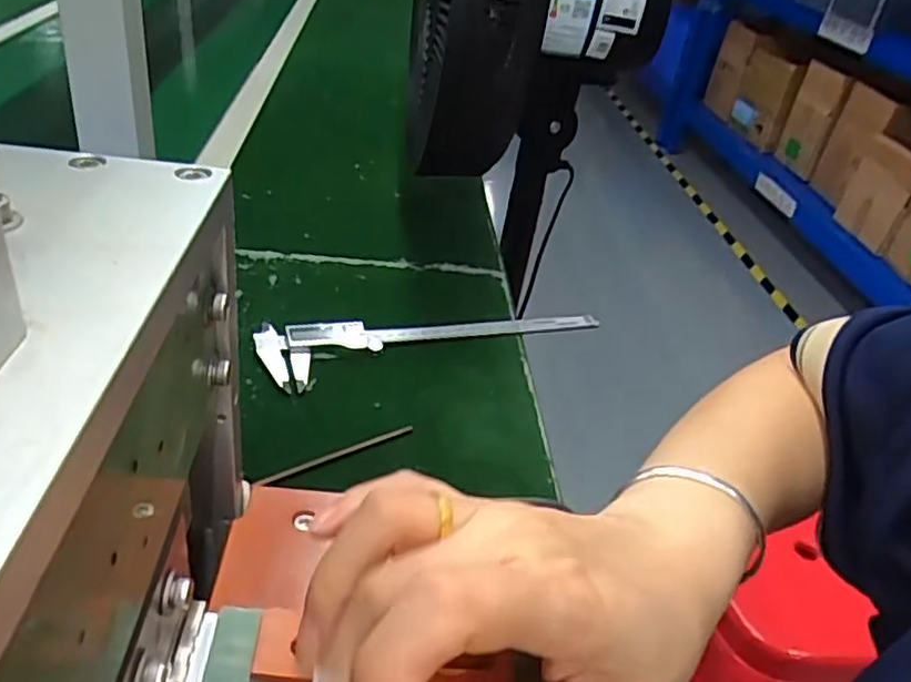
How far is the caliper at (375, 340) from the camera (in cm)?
58.1
